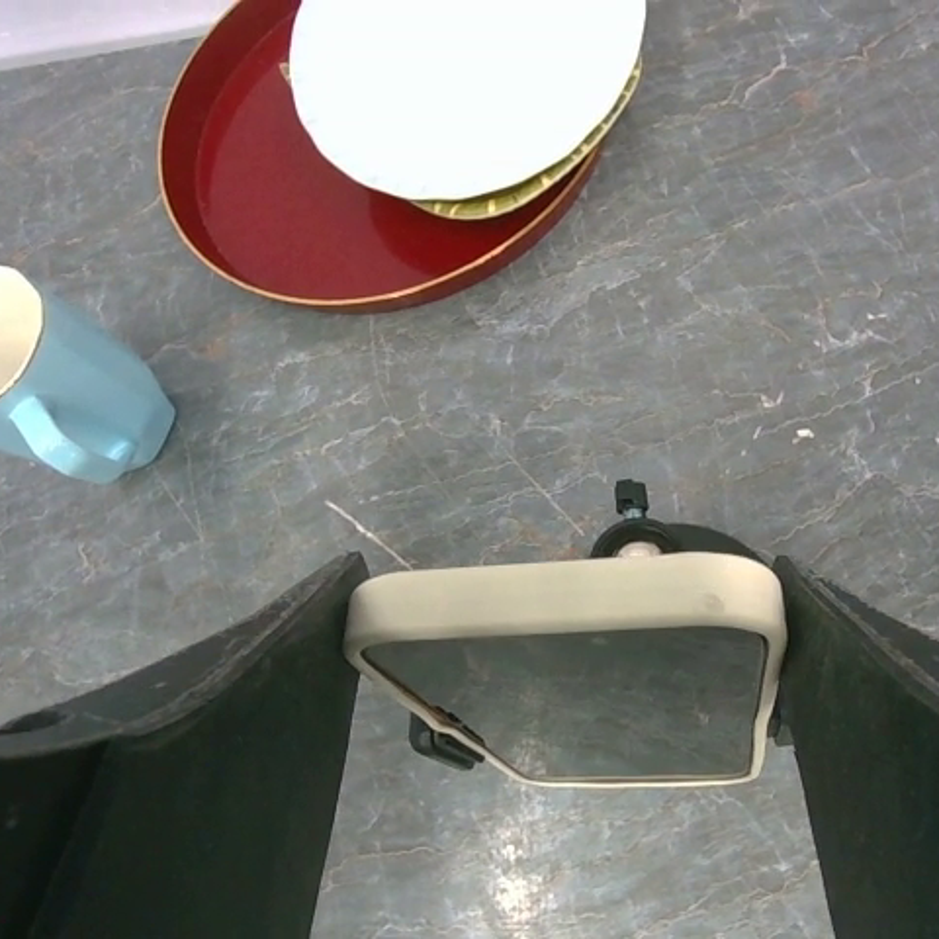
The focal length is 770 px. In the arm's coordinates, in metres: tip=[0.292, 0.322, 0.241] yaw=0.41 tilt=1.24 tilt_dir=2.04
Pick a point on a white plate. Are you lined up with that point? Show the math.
White plate: at (431, 98)
Spot straight below the gripper: (571, 577)
Error right in the image ≈ -0.119 m
Error up in the image ≈ 0.336 m
Image right, in the arm's axes = (cos(yaw), sin(yaw)) = (cos(0.41), sin(0.41)) = (0.917, 0.399)
Image up, in the arm's axes = (-sin(yaw), cos(yaw)) = (-0.399, 0.917)
Move = error right · image right + error up · image up = -0.119 · (0.917, 0.399) + 0.336 · (-0.399, 0.917) = (-0.243, 0.261) m
Goal = tip + move = (0.292, 0.322) + (-0.243, 0.261) = (0.049, 0.583) m
Length of the move = √((-0.243)² + 0.261²) = 0.357 m
Lined up (within 0.02 m)? 0.357 ≥ 0.02, so no
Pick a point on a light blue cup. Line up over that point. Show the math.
Light blue cup: at (61, 396)
Spot straight below the gripper: (571, 577)
Error right in the image ≈ -0.272 m
Error up in the image ≈ 0.131 m
Image right, in the arm's axes = (cos(yaw), sin(yaw)) = (cos(0.41), sin(0.41)) = (0.917, 0.399)
Image up, in the arm's axes = (-sin(yaw), cos(yaw)) = (-0.399, 0.917)
Move = error right · image right + error up · image up = -0.272 · (0.917, 0.399) + 0.131 · (-0.399, 0.917) = (-0.302, 0.012) m
Goal = tip + move = (0.292, 0.322) + (-0.302, 0.012) = (-0.010, 0.334) m
Length of the move = √((-0.302)² + 0.012²) = 0.302 m
Lined up already (within 0.02 m)? 0.302 ≥ 0.02, so no
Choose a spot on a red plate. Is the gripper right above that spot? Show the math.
Red plate: at (261, 206)
Spot straight below the gripper: (571, 577)
Error right in the image ≈ -0.245 m
Error up in the image ≈ 0.306 m
Image right, in the arm's axes = (cos(yaw), sin(yaw)) = (cos(0.41), sin(0.41)) = (0.917, 0.399)
Image up, in the arm's axes = (-sin(yaw), cos(yaw)) = (-0.399, 0.917)
Move = error right · image right + error up · image up = -0.245 · (0.917, 0.399) + 0.306 · (-0.399, 0.917) = (-0.347, 0.183) m
Goal = tip + move = (0.292, 0.322) + (-0.347, 0.183) = (-0.055, 0.505) m
Length of the move = √((-0.347)² + 0.183²) = 0.392 m
Lined up (within 0.02 m)? 0.392 ≥ 0.02, so no
